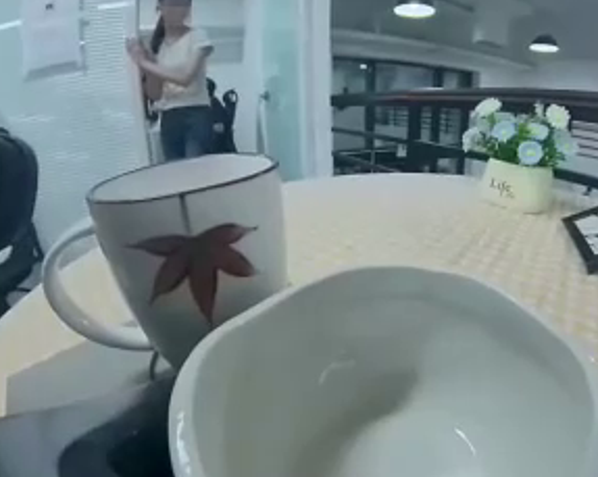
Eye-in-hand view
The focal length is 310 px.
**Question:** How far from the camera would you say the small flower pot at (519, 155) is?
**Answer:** 35.4 centimetres.

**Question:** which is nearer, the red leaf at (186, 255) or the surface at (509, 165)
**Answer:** The red leaf at (186, 255).

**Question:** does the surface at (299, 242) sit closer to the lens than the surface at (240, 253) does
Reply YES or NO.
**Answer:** NO.

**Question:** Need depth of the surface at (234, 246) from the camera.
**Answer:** 10.9 centimetres.

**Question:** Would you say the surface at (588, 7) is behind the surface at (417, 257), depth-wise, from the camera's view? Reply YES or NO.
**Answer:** YES.

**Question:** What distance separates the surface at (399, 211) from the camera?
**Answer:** 45.4 centimetres.

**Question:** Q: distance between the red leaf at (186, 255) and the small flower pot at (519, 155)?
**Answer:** 43.6 centimetres.

